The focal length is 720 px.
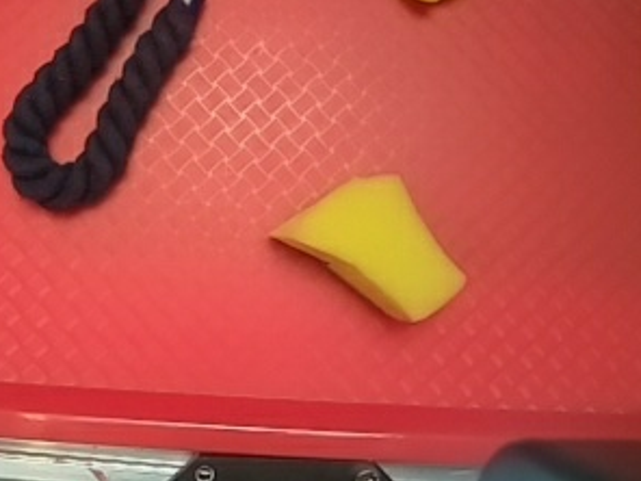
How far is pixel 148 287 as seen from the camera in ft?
0.93

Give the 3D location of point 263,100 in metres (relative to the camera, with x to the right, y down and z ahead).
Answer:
(-0.023, -0.058, 0.296)

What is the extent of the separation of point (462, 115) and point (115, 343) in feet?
0.56

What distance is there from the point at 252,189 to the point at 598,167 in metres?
0.14

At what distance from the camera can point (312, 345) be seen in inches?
11.48

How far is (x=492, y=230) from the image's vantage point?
30.8cm

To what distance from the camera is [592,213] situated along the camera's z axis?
1.039 ft

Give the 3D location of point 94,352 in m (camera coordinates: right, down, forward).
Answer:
(-0.089, 0.045, 0.276)

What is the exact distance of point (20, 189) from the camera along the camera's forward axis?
0.27 metres

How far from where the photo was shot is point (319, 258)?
0.926 ft

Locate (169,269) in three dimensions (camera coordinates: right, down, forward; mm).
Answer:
(-59, 12, 284)

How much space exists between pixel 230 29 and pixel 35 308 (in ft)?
0.46

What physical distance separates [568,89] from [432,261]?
10.3 centimetres

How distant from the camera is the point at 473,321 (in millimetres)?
303

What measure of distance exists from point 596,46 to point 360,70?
103 mm

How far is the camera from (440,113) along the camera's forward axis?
0.31 m

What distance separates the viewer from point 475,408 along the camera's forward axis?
0.983 feet

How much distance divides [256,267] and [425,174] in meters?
0.08
